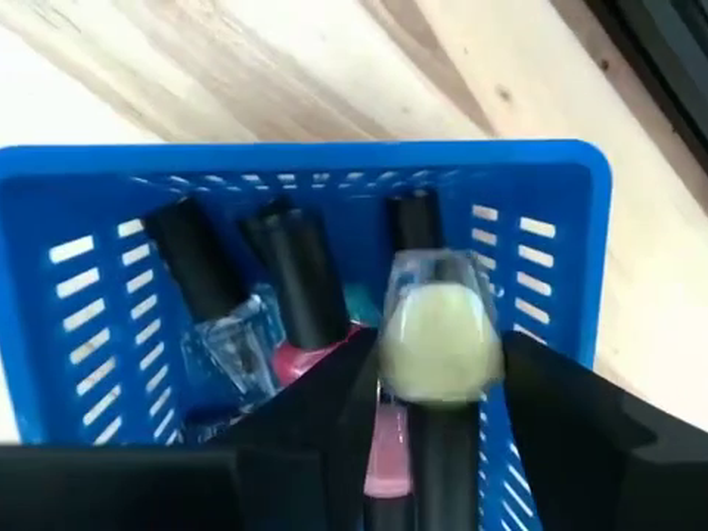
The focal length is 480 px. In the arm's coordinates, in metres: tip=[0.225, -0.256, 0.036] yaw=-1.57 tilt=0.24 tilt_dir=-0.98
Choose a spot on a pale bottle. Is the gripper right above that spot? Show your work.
Pale bottle: pixel (438, 338)
Where the gripper would land: (440, 348)
Offset right in the picture ≈ -0.004 m
Offset up in the picture ≈ 0.008 m
Picture right, in the arm's axes = (cos(yaw), sin(yaw)) = (cos(-1.57), sin(-1.57)) = (0.001, -1.000)
Picture up, in the arm's axes = (-sin(yaw), cos(yaw)) = (1.000, 0.001)
Move = offset right × picture right + offset up × picture up = -0.004 × (0.001, -1.000) + 0.008 × (1.000, 0.001) = (0.008, 0.004) m
New position = tip + move = (0.225, -0.256) + (0.008, 0.004) = (0.233, -0.252) m
Length of the move = √(0.008² + 0.004²) = 0.009 m
Lined up (within 0.02 m)? 0.009 < 0.02, so yes
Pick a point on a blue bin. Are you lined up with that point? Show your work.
Blue bin: pixel (12, 297)
Where the gripper would land: (440, 348)
Offset right in the picture ≈ -0.078 m
Offset up in the picture ≈ 0.019 m
Picture right, in the arm's axes = (cos(yaw), sin(yaw)) = (cos(-1.57), sin(-1.57)) = (0.001, -1.000)
Picture up, in the arm's axes = (-sin(yaw), cos(yaw)) = (1.000, 0.001)
Move = offset right × picture right + offset up × picture up = -0.078 × (0.001, -1.000) + 0.019 × (1.000, 0.001) = (0.019, 0.078) m
New position = tip + move = (0.225, -0.256) + (0.019, 0.078) = (0.244, -0.178) m
Length of the move = √(0.019² + 0.078²) = 0.080 m
Lined up (within 0.02 m)? 0.080 ≥ 0.02, so no
